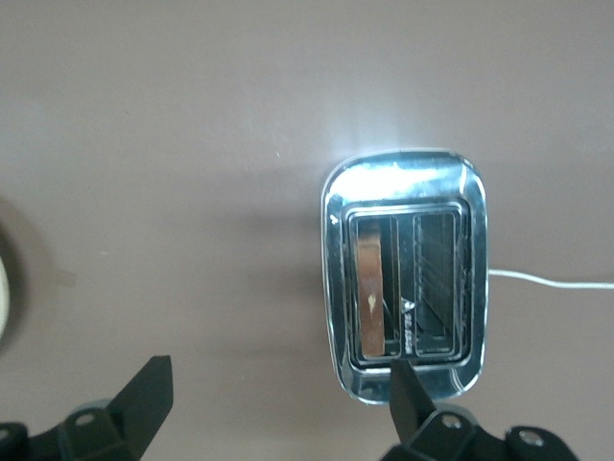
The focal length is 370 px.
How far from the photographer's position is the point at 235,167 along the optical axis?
516mm

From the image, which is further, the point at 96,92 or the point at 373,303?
the point at 96,92

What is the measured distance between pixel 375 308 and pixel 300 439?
1.269 ft

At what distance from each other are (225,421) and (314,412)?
14.1cm

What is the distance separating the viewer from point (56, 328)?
56.3cm

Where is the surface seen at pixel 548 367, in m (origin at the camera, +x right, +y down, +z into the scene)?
(0.362, 0.205, 0.558)

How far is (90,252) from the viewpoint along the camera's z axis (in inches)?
21.29

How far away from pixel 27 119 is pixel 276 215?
370 millimetres

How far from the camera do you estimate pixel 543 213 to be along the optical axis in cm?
51.8

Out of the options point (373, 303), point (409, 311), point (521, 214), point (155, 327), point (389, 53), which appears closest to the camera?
point (373, 303)

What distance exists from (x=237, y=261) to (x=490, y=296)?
373 mm

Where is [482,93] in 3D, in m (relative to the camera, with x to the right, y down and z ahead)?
(0.230, -0.185, 0.492)

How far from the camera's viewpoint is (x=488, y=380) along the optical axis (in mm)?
564

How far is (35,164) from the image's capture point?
521 millimetres

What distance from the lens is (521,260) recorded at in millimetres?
530

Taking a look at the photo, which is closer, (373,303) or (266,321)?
(373,303)

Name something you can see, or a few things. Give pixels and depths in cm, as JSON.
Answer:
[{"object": "toaster", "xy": [403, 173], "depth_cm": 33.3}, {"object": "bread", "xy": [369, 287], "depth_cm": 31.2}]

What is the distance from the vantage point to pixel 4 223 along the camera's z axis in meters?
0.54
